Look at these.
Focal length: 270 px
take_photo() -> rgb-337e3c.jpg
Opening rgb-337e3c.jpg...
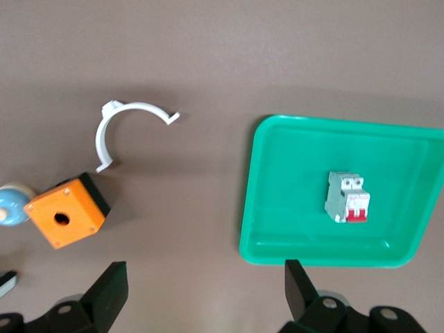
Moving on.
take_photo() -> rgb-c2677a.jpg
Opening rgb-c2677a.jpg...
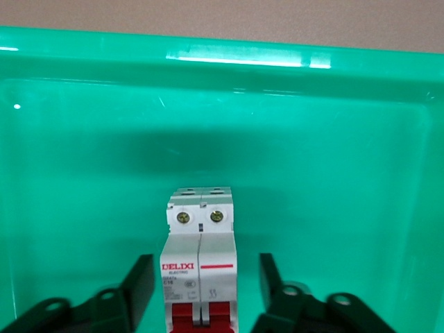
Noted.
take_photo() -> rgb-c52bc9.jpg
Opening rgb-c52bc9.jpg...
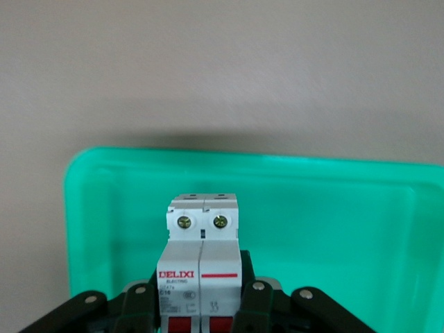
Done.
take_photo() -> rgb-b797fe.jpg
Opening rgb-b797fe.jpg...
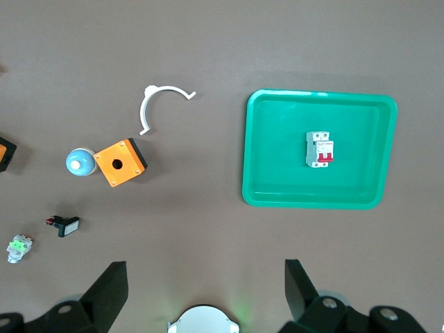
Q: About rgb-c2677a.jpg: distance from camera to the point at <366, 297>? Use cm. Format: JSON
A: {"answer_cm": 20.1}
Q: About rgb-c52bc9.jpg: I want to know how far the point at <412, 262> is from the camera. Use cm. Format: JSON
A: {"answer_cm": 24.2}
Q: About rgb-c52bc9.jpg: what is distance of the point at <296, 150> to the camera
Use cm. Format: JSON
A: {"answer_cm": 23.9}
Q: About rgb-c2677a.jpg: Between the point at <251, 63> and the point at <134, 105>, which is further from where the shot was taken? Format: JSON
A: {"answer": "point at <134, 105>"}
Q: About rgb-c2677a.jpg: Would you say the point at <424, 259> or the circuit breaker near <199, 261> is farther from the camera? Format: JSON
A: {"answer": "point at <424, 259>"}
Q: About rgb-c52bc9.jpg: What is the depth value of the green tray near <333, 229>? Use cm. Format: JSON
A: {"answer_cm": 25.0}
